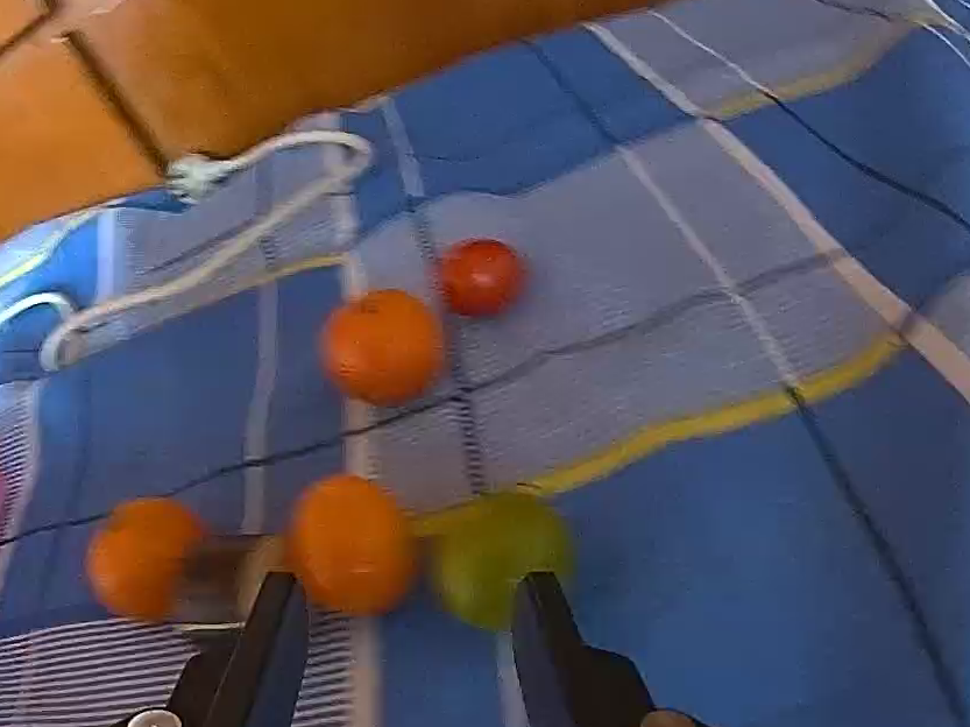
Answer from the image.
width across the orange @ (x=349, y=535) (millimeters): 32
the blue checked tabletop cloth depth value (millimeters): 152
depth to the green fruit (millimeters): 157
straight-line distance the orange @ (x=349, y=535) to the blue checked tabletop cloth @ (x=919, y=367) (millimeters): 156
